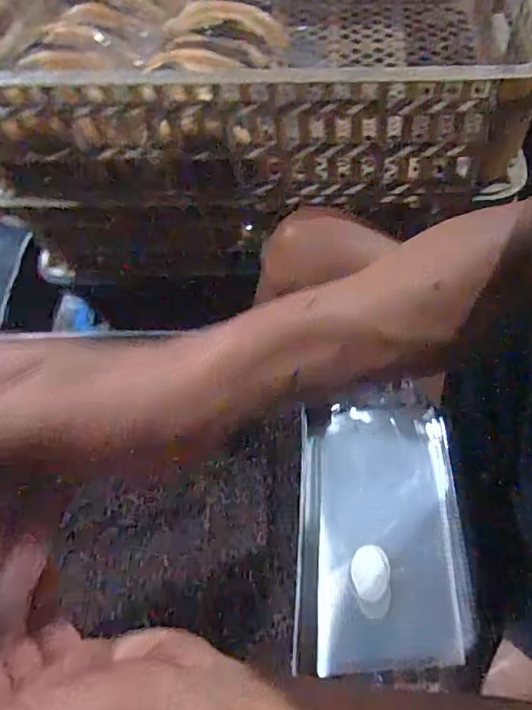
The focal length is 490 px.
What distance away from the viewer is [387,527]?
1.511 feet

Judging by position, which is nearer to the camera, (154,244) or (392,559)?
(392,559)

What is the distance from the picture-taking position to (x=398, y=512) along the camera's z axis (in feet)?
1.528

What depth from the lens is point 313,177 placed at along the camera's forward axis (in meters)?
0.518

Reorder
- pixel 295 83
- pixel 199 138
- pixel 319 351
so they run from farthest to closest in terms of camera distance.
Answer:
1. pixel 199 138
2. pixel 295 83
3. pixel 319 351

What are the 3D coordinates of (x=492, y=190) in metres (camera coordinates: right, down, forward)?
(0.245, -0.177, 0.493)

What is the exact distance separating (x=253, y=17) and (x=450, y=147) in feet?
1.019

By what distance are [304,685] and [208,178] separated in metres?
0.456

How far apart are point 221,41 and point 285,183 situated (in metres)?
0.174

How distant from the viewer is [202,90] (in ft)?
1.414

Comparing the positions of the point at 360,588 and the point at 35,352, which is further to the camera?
the point at 360,588

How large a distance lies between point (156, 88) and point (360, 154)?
19.1 centimetres

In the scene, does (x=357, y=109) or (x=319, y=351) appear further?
(x=357, y=109)

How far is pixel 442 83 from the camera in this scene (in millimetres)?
402

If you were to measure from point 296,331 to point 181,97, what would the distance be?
1.013 feet

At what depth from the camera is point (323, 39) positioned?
68.1 centimetres

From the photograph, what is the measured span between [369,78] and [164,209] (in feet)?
0.883

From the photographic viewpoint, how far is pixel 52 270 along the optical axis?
69.1 cm

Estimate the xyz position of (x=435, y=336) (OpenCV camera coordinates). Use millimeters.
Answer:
(94, -10, 259)

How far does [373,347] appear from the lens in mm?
250

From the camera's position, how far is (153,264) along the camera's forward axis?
2.127ft

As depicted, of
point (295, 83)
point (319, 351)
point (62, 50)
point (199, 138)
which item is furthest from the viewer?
point (62, 50)

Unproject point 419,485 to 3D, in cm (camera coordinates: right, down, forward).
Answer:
(15.4, 13.1, 47.4)
